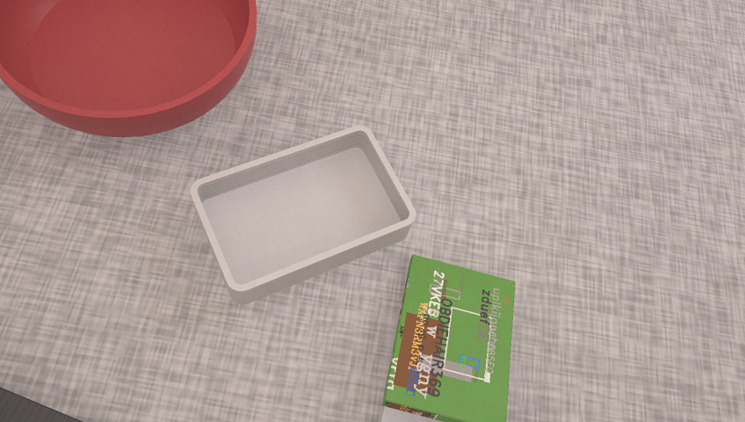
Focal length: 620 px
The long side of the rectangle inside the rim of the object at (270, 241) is 97 mm.
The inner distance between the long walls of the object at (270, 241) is 59 mm.
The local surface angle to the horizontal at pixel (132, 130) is 78 degrees.
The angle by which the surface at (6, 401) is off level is 0 degrees.
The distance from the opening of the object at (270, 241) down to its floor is 18 mm.
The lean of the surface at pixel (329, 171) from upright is 90 degrees.
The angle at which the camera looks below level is 63 degrees.
